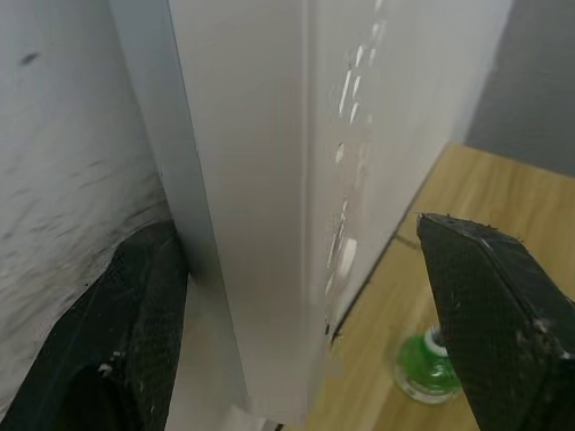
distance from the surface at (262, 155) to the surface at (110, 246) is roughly 0.043 m
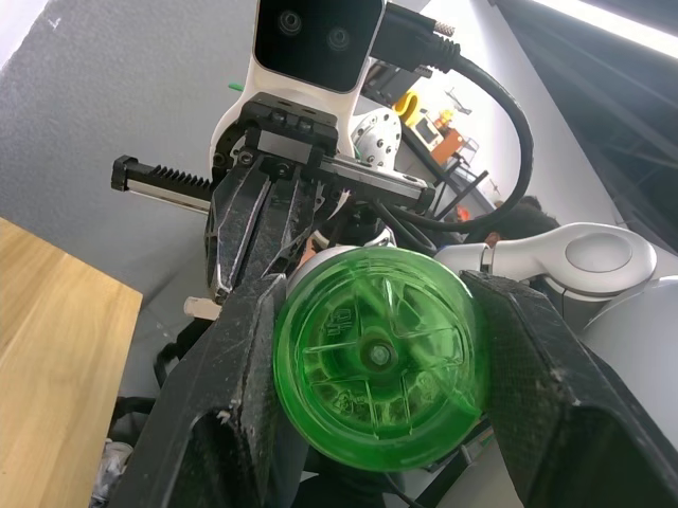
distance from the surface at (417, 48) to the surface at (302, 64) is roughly 0.040 m
